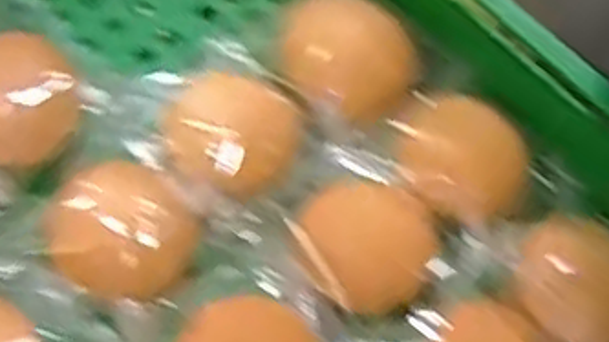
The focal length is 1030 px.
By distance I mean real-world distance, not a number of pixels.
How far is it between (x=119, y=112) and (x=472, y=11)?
0.217 metres

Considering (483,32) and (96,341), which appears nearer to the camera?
(96,341)

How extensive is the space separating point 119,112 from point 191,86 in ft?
0.143

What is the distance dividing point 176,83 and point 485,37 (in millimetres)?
184

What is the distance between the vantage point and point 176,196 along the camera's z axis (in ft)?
1.826

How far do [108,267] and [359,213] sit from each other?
0.520 ft

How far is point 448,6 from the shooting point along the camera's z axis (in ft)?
2.043

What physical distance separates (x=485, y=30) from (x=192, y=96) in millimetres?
178

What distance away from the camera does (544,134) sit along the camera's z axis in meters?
0.603

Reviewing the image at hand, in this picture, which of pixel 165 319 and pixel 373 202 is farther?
pixel 373 202

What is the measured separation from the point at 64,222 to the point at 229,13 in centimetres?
22.2

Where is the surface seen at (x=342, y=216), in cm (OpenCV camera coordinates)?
(2.3, 2.7, 61.8)

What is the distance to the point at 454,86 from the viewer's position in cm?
63.9

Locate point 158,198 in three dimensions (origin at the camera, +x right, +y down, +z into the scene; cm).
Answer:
(-7.9, 1.5, 55.7)

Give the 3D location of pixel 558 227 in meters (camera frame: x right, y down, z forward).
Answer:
(0.144, 0.032, 0.586)

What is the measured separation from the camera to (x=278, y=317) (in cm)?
54.2

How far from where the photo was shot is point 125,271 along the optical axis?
0.545m

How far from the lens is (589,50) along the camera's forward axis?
3.018 ft

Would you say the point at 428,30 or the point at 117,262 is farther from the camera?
the point at 428,30

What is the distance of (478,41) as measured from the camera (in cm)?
61.6

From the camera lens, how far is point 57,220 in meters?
0.553
